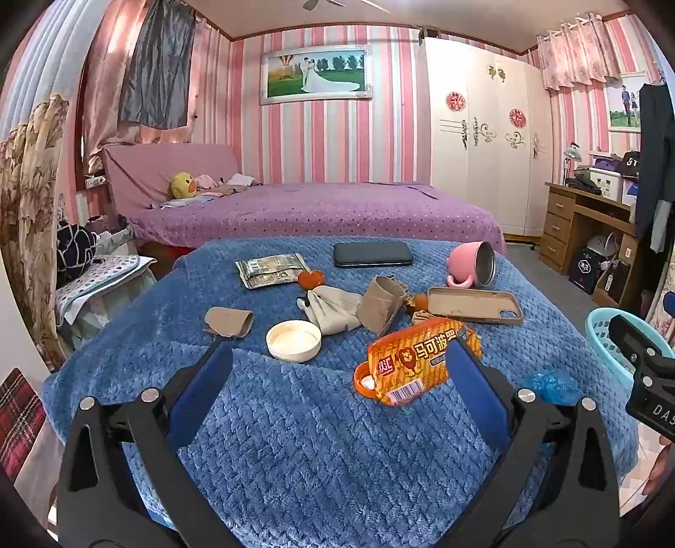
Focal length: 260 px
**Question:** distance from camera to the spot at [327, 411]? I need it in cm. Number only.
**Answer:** 20.0

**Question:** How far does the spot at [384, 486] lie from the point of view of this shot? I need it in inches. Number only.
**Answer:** 5.3

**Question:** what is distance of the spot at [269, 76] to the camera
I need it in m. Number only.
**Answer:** 2.478

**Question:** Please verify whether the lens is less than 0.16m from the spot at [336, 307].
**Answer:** No

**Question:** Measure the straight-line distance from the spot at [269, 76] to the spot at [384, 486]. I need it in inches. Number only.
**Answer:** 139.3

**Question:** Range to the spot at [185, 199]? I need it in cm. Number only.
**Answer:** 164.1

